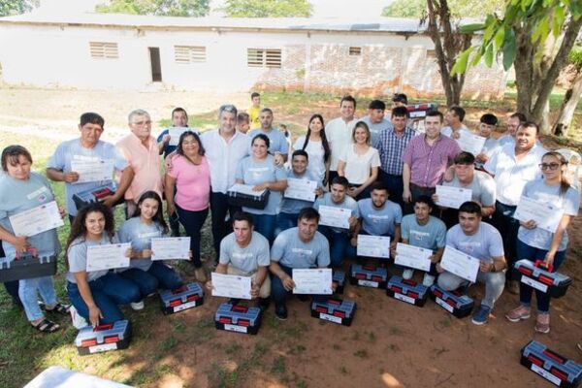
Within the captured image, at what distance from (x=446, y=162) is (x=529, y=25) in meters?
2.82

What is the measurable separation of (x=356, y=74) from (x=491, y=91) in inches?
240

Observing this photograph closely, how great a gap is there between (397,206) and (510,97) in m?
16.4

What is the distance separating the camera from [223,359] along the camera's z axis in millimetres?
3736

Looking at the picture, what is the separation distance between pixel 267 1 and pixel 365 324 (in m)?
39.2

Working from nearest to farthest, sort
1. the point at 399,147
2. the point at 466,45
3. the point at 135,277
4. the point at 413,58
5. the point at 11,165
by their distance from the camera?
the point at 11,165 < the point at 135,277 < the point at 399,147 < the point at 466,45 < the point at 413,58

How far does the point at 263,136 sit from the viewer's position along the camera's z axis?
4652 millimetres

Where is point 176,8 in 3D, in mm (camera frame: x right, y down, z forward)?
(-12102, -19557, 40812)

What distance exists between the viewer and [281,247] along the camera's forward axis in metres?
4.34

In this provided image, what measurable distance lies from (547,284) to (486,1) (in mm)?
17218

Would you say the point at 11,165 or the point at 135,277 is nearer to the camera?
the point at 11,165

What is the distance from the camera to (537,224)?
3.98m

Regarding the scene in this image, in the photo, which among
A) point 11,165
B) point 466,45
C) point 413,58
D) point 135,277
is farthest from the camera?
point 413,58

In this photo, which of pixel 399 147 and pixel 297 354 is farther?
pixel 399 147

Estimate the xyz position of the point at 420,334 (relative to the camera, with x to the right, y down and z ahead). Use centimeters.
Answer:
(137, 149, 411)

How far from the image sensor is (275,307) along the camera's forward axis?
4328 millimetres

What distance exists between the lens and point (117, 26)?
18797 mm

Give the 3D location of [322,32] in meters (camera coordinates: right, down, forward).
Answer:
(1.46, -7.46, 17.91)

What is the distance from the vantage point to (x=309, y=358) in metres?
3.78

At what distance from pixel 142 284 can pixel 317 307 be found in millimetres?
1950

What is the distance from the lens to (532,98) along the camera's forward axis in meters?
10.3

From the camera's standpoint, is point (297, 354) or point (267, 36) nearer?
point (297, 354)

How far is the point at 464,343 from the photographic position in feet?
13.1
